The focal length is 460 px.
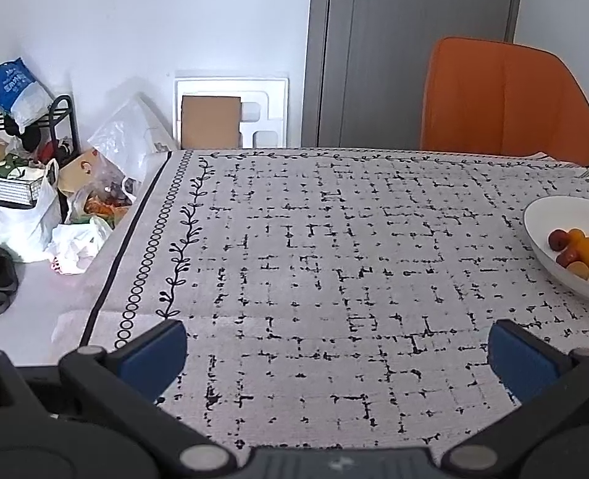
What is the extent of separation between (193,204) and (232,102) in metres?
1.35

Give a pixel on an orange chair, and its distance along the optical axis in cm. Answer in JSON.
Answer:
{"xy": [505, 105], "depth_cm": 93.4}

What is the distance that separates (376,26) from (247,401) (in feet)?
5.59

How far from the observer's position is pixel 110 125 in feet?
5.37

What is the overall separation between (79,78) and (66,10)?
0.986 feet

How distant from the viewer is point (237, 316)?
1.243 feet

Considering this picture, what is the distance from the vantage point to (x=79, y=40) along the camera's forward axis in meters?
1.64

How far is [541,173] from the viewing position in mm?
650

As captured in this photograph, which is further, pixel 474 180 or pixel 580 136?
pixel 580 136

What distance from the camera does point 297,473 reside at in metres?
0.06

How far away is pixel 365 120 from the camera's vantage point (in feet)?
6.18

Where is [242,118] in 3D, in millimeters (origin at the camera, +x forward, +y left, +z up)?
(1844, 220, 492)

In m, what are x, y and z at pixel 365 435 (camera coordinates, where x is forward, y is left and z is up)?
(0.288, -0.045, -0.132)

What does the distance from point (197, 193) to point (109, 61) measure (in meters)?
1.48

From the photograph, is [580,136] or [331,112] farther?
[331,112]

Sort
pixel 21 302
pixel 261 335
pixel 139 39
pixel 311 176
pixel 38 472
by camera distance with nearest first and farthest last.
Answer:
pixel 38 472, pixel 261 335, pixel 311 176, pixel 21 302, pixel 139 39

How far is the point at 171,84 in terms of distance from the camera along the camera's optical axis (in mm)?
1773

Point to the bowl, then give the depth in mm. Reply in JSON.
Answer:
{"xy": [549, 222], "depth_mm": 488}

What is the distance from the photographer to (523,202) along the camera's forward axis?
1.852 feet
